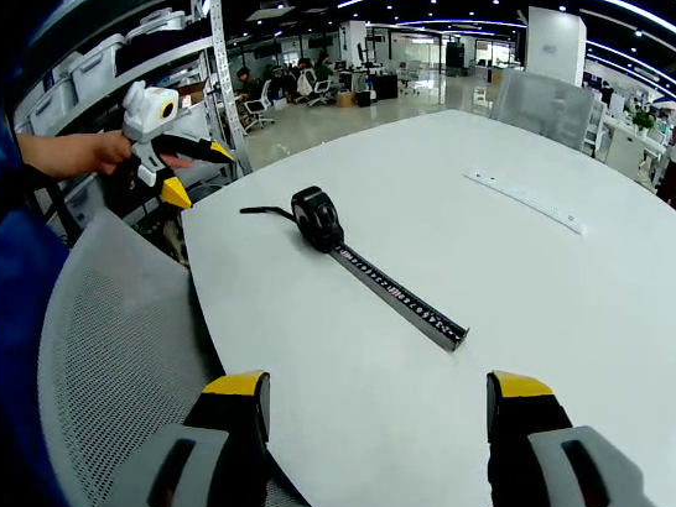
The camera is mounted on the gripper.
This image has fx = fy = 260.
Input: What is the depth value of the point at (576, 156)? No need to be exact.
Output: 57 centimetres.
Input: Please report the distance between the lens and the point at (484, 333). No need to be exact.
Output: 25 centimetres.
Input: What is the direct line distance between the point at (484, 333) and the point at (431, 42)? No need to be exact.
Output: 680 centimetres.
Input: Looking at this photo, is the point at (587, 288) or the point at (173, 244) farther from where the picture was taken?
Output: The point at (173, 244).
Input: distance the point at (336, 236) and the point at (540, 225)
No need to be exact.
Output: 36 centimetres.
